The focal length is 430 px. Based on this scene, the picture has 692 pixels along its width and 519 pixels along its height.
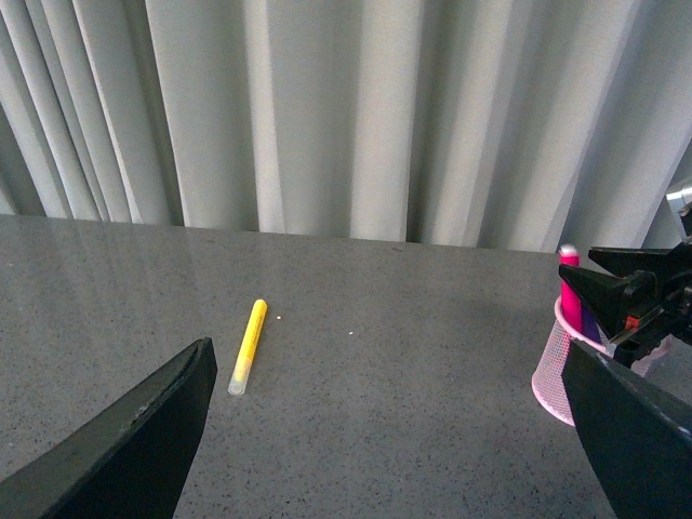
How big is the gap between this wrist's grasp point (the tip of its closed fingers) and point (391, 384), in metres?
0.335

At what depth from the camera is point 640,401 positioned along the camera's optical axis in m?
0.077

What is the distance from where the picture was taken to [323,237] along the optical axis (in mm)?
679

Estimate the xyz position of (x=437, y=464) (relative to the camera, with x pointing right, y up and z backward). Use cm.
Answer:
(7.4, -16.1, -34.9)

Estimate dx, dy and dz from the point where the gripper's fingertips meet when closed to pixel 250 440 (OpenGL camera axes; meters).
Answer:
(-0.089, -0.125, -0.258)

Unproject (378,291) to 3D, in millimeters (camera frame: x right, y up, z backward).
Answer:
(43, -33, -555)

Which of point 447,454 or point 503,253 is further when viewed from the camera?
point 503,253

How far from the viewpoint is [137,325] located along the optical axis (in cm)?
47.8

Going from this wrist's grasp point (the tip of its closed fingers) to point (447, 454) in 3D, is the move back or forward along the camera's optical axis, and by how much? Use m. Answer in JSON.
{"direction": "forward", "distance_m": 0.256}

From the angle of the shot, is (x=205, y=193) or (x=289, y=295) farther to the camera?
(x=205, y=193)

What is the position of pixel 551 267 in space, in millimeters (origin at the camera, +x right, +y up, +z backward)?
(304, -2, -632)

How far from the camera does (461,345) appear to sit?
474mm

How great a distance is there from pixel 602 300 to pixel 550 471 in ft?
0.484

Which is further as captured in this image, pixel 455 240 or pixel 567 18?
pixel 455 240

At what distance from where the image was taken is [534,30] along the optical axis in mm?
538

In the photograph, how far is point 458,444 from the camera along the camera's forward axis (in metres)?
0.365

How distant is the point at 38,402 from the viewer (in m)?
0.384

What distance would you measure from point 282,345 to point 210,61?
38.1 centimetres

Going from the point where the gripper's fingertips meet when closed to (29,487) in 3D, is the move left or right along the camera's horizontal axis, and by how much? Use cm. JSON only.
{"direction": "left", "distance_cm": 5.2}

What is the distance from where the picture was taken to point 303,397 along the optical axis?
0.401 m

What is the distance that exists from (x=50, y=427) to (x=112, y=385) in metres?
0.057

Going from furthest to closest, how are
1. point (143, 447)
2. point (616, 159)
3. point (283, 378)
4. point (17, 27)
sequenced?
point (616, 159) → point (17, 27) → point (283, 378) → point (143, 447)

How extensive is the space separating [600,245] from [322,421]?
0.531 meters

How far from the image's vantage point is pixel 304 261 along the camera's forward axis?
613 millimetres

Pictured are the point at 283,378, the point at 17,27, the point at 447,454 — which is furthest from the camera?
the point at 17,27

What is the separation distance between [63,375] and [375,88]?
477 millimetres

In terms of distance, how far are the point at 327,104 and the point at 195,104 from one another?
17.6 cm
